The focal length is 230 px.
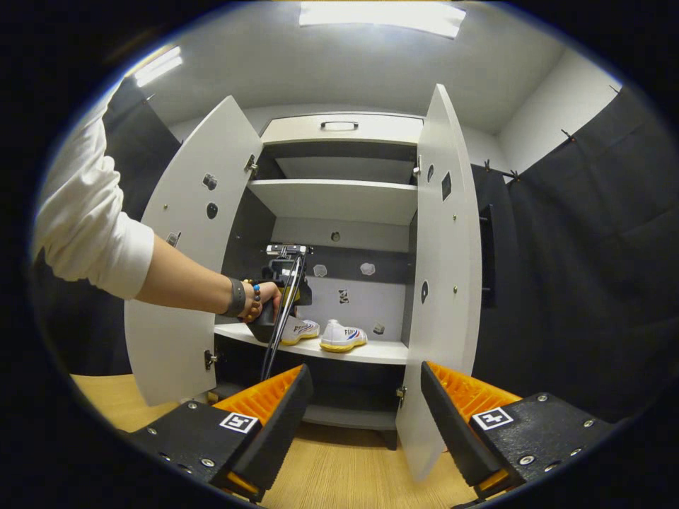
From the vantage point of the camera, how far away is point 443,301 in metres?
0.265

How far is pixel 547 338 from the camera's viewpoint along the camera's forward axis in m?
0.574

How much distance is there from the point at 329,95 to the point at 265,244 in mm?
2216

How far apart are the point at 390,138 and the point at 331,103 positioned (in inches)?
84.23

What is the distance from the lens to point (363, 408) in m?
0.466

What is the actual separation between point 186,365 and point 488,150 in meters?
2.924

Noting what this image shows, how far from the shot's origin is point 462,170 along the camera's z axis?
236mm

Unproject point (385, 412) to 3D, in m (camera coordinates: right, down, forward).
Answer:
(0.103, 0.457, 0.436)

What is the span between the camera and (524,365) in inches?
24.61

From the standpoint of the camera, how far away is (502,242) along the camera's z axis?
36.29 inches

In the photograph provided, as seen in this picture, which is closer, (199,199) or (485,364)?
(199,199)

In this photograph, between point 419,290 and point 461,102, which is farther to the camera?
point 461,102

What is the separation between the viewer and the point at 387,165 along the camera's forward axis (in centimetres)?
68.9

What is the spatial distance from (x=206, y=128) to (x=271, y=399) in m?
0.544

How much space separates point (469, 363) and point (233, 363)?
643 mm

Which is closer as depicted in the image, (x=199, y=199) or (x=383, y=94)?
(x=199, y=199)

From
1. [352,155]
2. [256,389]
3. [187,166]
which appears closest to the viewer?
[256,389]

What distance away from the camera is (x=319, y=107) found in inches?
79.48

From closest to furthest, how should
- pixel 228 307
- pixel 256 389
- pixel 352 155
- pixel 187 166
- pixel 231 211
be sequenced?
pixel 256 389 → pixel 228 307 → pixel 187 166 → pixel 231 211 → pixel 352 155

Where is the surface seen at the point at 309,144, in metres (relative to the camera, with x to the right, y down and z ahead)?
(-0.102, -0.387, 0.628)

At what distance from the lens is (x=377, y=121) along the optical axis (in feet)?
2.000

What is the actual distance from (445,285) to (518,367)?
36.07 inches

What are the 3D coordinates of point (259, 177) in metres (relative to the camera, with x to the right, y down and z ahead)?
(-0.261, -0.279, 0.655)
